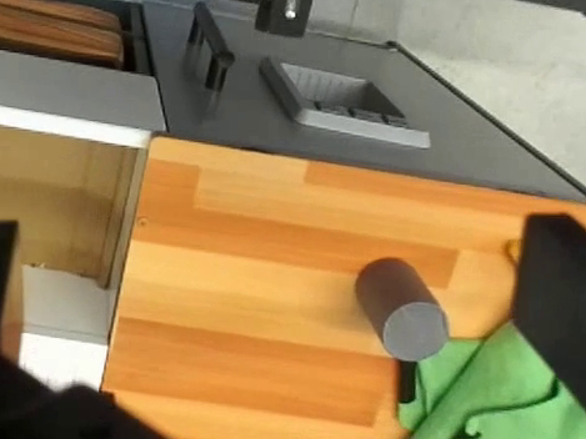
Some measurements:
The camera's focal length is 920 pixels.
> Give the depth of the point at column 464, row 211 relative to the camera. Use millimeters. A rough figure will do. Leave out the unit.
673
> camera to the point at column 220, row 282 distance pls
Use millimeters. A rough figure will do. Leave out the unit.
674
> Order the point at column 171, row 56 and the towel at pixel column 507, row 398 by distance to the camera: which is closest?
towel at pixel column 507, row 398
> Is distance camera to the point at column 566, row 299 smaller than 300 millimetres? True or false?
true
